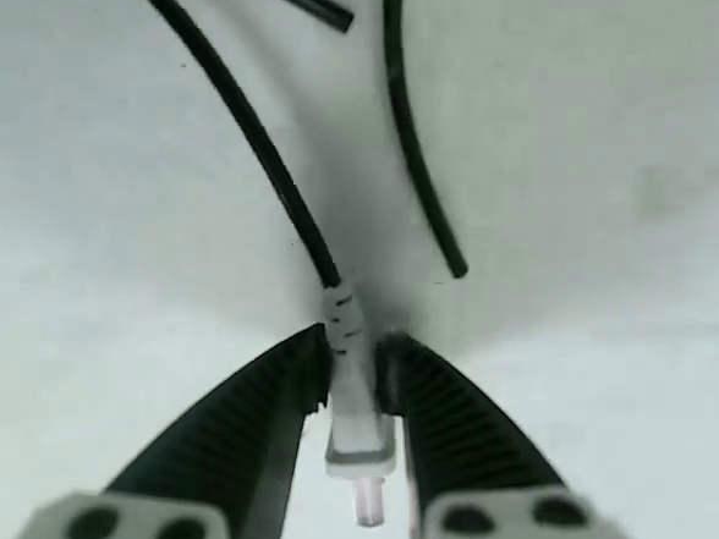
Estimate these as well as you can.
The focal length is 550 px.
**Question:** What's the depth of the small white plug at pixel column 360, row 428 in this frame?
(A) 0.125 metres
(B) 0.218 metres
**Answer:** (A) 0.125 metres

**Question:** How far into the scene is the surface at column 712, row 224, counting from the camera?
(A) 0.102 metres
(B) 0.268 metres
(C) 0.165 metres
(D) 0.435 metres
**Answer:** (A) 0.102 metres

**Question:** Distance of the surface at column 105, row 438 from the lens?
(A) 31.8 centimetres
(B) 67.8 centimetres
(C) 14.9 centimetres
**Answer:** (C) 14.9 centimetres

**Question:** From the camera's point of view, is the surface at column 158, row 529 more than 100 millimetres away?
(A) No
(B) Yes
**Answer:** (A) No

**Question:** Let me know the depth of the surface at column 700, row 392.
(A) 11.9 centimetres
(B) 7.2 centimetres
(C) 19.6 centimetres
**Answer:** (A) 11.9 centimetres

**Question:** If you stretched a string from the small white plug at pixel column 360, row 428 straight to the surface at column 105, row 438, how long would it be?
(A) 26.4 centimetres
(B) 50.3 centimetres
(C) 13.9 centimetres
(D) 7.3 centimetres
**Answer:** (D) 7.3 centimetres

